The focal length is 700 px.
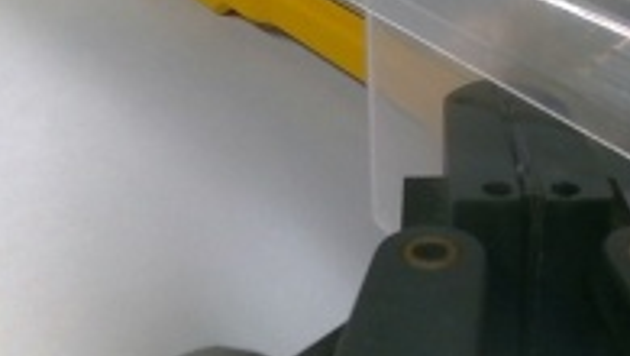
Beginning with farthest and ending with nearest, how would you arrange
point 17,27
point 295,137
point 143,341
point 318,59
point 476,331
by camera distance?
1. point 17,27
2. point 318,59
3. point 295,137
4. point 143,341
5. point 476,331

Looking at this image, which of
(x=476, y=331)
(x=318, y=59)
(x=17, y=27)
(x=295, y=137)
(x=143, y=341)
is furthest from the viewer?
(x=17, y=27)

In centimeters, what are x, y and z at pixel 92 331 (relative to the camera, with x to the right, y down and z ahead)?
(-5.0, 3.5, 17.9)

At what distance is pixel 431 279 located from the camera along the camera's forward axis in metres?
0.067

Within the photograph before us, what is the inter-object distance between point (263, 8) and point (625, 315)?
8.18 inches

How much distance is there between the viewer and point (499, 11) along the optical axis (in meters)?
0.078

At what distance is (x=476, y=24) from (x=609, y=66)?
18 millimetres

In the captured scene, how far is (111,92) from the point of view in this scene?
9.65 inches

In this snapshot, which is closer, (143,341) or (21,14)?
(143,341)

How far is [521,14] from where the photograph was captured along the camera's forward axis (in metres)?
0.075

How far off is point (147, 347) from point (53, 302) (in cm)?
2.8

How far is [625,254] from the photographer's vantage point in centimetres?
6.4

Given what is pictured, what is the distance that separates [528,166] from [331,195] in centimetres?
12.4

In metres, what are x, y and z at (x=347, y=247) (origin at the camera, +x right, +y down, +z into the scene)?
(0.009, 0.018, 0.189)

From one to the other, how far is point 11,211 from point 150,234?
0.132ft

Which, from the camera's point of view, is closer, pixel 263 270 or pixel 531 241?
pixel 531 241

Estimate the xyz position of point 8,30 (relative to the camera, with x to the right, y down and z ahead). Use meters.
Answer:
(-0.111, -0.055, 0.277)

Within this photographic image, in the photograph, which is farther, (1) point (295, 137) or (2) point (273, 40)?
(2) point (273, 40)

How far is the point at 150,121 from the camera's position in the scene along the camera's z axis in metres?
0.232

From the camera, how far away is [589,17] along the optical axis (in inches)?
2.71

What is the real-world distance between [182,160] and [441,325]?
166 millimetres

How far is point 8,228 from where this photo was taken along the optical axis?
204 millimetres

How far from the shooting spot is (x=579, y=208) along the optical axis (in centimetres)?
7.3
